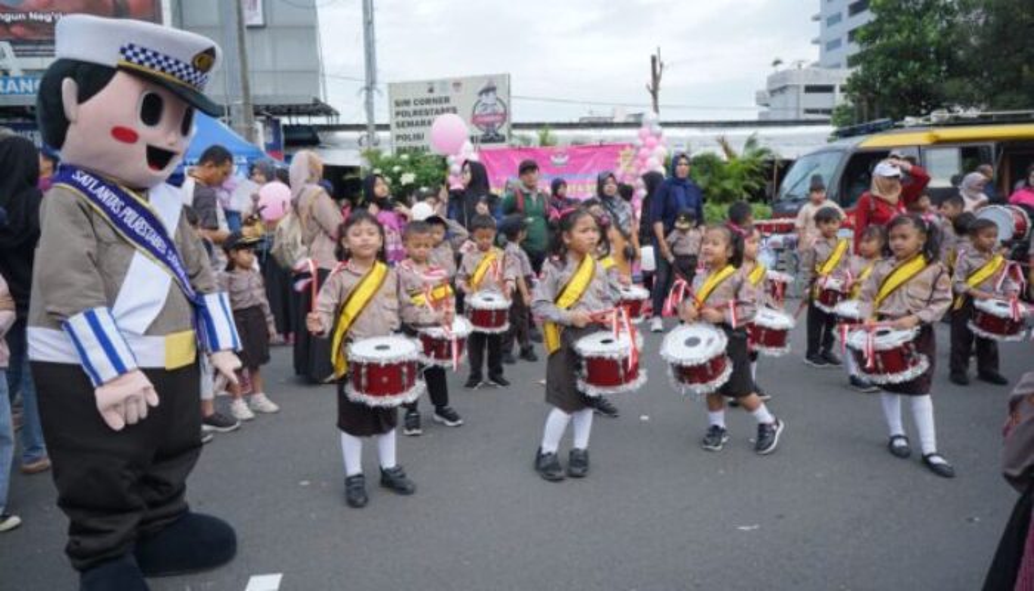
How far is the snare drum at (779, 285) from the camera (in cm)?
703.9
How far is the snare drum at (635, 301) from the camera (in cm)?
718.8
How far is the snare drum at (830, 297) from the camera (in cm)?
681.6
